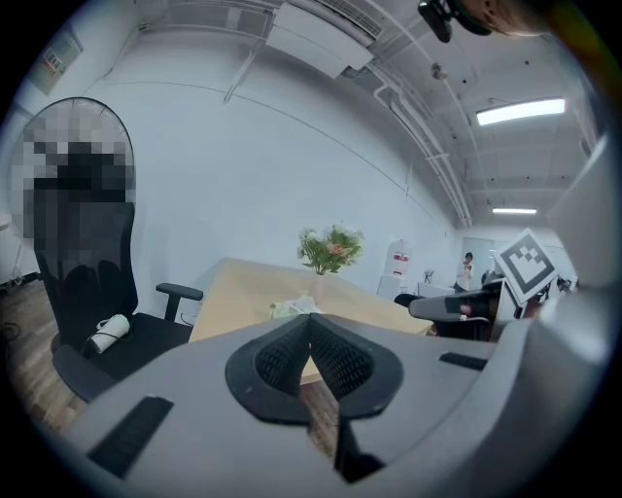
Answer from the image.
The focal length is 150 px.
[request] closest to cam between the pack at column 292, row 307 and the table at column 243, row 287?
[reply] The pack.
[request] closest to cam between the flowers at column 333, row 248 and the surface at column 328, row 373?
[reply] The surface at column 328, row 373.
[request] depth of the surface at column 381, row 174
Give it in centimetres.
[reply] Approximately 167 cm.
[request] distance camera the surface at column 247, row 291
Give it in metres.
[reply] Approximately 0.53 m.
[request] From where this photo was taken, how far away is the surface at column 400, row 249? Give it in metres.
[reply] Approximately 1.72 m.
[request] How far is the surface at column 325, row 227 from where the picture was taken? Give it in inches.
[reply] Approximately 53 in.
